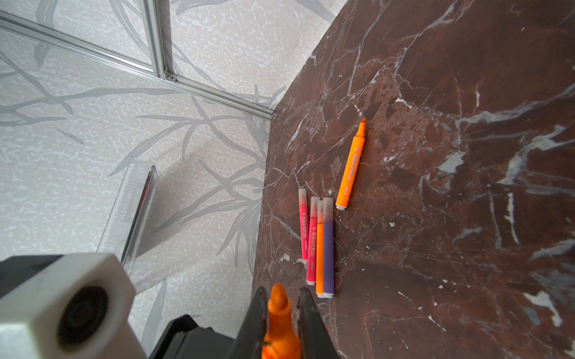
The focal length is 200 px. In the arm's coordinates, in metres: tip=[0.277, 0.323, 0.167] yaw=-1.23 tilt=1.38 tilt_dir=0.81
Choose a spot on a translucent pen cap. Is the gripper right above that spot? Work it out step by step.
Translucent pen cap: pixel (328, 201)
Where the gripper would land: (277, 296)
Error right in the picture ≈ -0.130 m (measured in the arm's xy plane; from this camera angle, the point appears right of the landing spot)
Error up in the picture ≈ 0.143 m
Picture right, in the arm's axes = (cos(yaw), sin(yaw)) = (cos(-1.23), sin(-1.23)) = (0.334, -0.942)
Picture up, in the arm's axes = (-sin(yaw), cos(yaw)) = (0.942, 0.334)
Move = error right * picture right + error up * picture up = -0.130 * (0.334, -0.942) + 0.143 * (0.942, 0.334) = (0.091, 0.170) m
Goal = tip + move = (0.277, 0.323) + (0.091, 0.170) = (0.368, 0.493) m
Length of the move = sqrt(0.091^2 + 0.170^2) = 0.193 m
Lined up (within 0.02 m)? 0.193 >= 0.02, so no
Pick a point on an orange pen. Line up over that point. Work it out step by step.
Orange pen: pixel (358, 142)
Where the gripper would land: (277, 296)
Error right in the picture ≈ -0.045 m (measured in the arm's xy plane; from this camera angle, the point appears right of the landing spot)
Error up in the picture ≈ 0.185 m
Picture right, in the arm's axes = (cos(yaw), sin(yaw)) = (cos(-1.23), sin(-1.23)) = (0.334, -0.942)
Picture up, in the arm's axes = (-sin(yaw), cos(yaw)) = (0.942, 0.334)
Move = error right * picture right + error up * picture up = -0.045 * (0.334, -0.942) + 0.185 * (0.942, 0.334) = (0.159, 0.104) m
Goal = tip + move = (0.277, 0.323) + (0.159, 0.104) = (0.436, 0.427) m
Length of the move = sqrt(0.159^2 + 0.104^2) = 0.190 m
Lined up before moving (within 0.02 m)? 0.190 >= 0.02, so no
